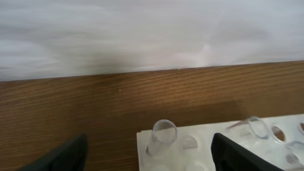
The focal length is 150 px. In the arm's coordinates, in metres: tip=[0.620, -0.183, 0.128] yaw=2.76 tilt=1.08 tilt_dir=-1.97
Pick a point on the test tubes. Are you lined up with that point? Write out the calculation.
Test tubes: pixel (160, 137)
Going straight down, the gripper lands at: (147, 156)
Error right in the picture ~ 0.012 m
Error up in the picture ~ 0.018 m
Picture right, in the arm's axes = (cos(yaw), sin(yaw)) = (cos(2.76), sin(2.76)) = (-0.928, 0.372)
Picture up, in the arm's axes = (-sin(yaw), cos(yaw)) = (-0.372, -0.928)
Move = error right * picture right + error up * picture up = 0.012 * (-0.928, 0.372) + 0.018 * (-0.372, -0.928) = (-0.018, -0.012) m
Target = tip + move = (0.620, -0.183) + (-0.018, -0.012) = (0.602, -0.195) m
Distance to move = sqrt((-0.018)**2 + (-0.012)**2) = 0.022 m
Lined up (within 0.02 m)? 0.022 >= 0.02, so no
